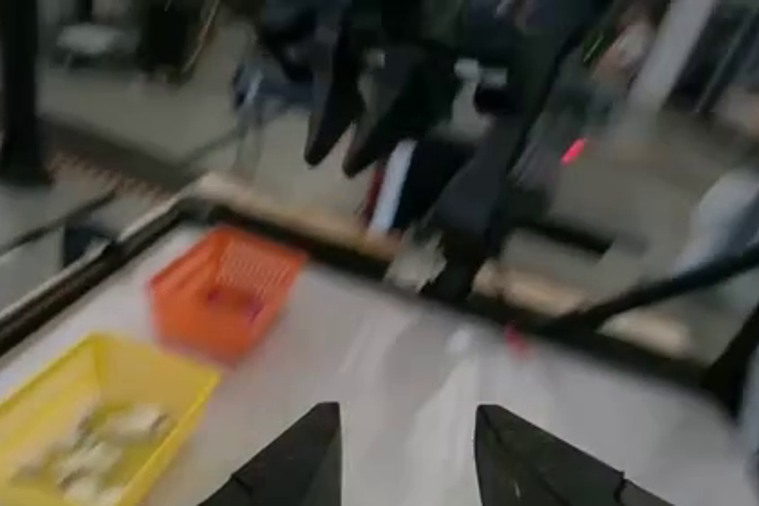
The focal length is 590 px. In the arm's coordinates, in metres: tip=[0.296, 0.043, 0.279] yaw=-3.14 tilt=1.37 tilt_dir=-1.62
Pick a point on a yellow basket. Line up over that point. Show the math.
Yellow basket: pixel (112, 367)
Where the gripper would land: below the picture
Error right in the picture: about -0.155 m
Error up in the picture: about 0.299 m
Picture right, in the arm's axes = (cos(yaw), sin(yaw)) = (cos(-3.14), sin(-3.14)) = (-1.000, -0.002)
Picture up, in the arm's axes = (-sin(yaw), cos(yaw)) = (0.002, -1.000)
Move = error right * picture right + error up * picture up = -0.155 * (-1.000, -0.002) + 0.299 * (0.002, -1.000) = (0.156, -0.299) m
Target = tip + move = (0.296, 0.043) + (0.156, -0.299) = (0.452, -0.256) m
Length of the move = sqrt(0.156^2 + (-0.299)^2) = 0.337 m
Lined up before moving (within 0.02 m)? 0.337 >= 0.02, so no
